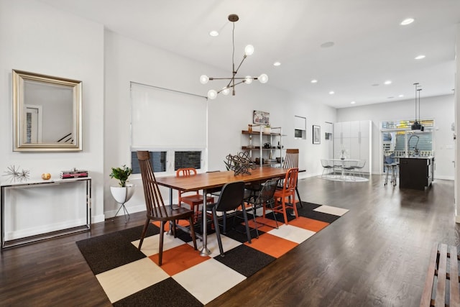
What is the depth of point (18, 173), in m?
2.840
